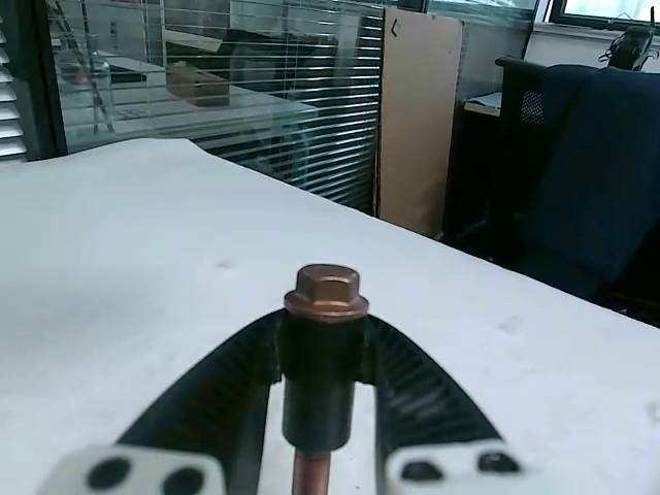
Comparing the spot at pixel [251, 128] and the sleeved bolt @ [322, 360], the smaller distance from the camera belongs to the sleeved bolt @ [322, 360].
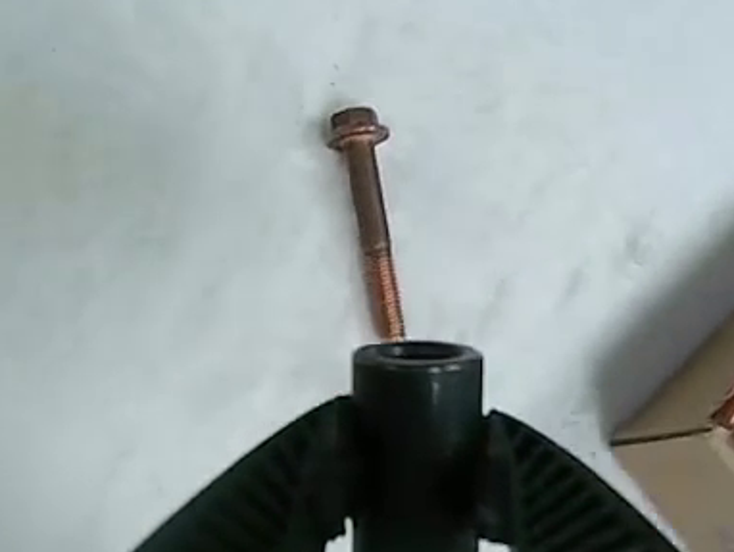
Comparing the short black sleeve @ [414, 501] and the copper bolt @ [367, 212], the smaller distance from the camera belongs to the short black sleeve.
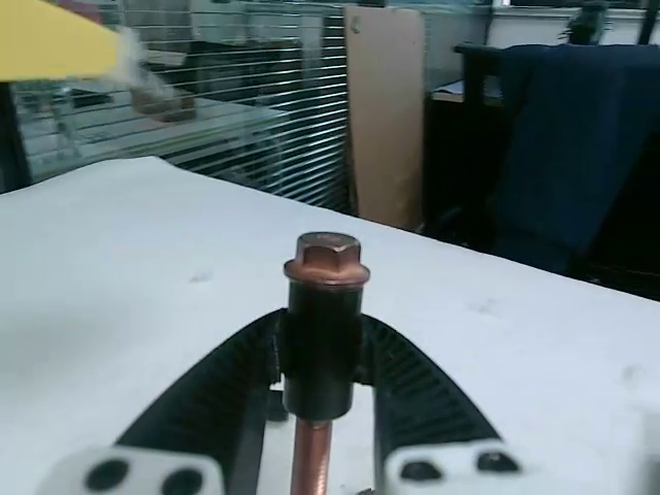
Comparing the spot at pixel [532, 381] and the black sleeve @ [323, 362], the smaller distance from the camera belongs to the black sleeve @ [323, 362].
